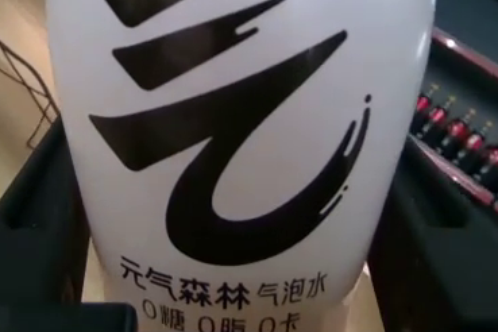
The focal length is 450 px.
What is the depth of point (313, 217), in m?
0.075
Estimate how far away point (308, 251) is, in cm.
7.8
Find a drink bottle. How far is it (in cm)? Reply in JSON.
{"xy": [238, 73], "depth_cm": 6.3}
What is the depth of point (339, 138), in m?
0.069
